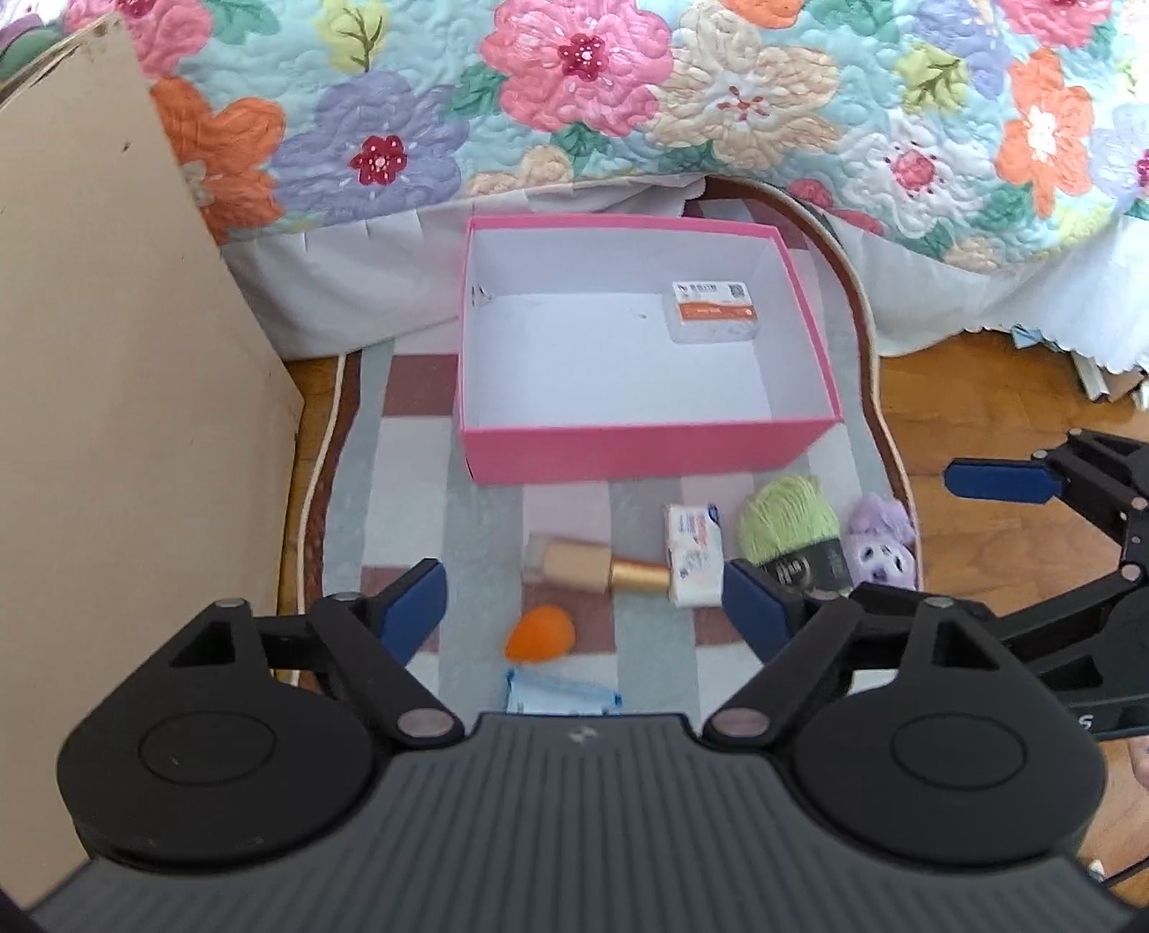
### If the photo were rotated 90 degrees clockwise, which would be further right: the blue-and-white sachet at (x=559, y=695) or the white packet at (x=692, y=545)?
the white packet

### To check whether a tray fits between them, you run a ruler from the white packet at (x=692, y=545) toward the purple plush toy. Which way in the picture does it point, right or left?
right

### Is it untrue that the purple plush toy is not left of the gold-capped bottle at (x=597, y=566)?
no

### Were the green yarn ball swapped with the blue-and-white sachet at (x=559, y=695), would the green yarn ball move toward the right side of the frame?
no

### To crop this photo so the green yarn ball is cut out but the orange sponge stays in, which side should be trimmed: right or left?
right

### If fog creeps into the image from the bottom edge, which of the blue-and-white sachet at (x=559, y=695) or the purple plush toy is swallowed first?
the blue-and-white sachet

